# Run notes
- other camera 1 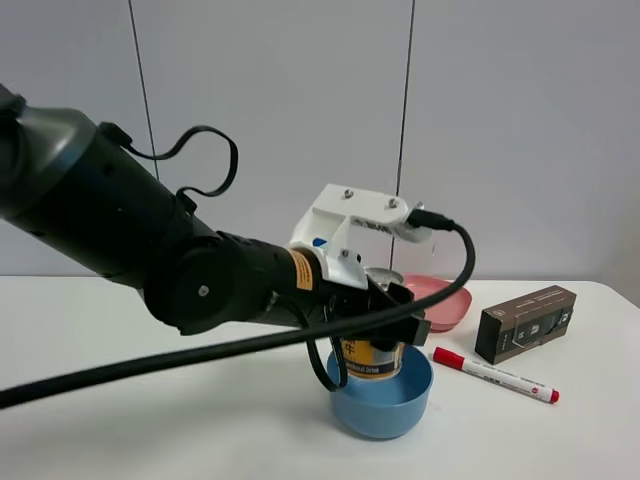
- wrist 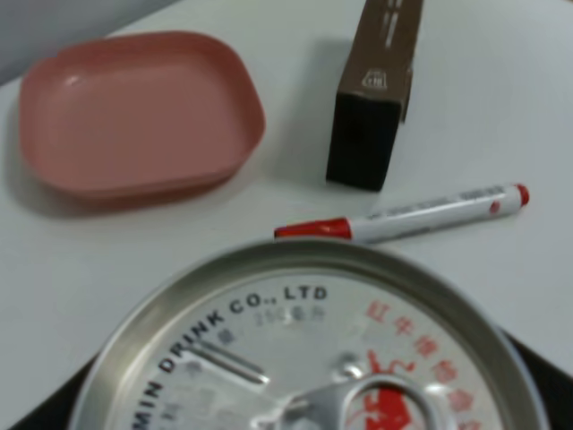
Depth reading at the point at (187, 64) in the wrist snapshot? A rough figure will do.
About 46 cm
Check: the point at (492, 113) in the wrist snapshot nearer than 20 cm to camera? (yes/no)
No
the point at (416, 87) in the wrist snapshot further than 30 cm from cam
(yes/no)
Yes
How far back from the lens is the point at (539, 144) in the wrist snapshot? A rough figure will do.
About 42 cm
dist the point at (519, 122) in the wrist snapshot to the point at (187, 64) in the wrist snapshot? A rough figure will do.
About 27 cm
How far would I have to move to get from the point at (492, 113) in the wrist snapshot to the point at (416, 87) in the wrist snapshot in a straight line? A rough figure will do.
About 6 cm
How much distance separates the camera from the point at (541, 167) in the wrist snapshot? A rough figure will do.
About 40 cm
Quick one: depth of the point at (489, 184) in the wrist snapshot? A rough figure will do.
About 38 cm
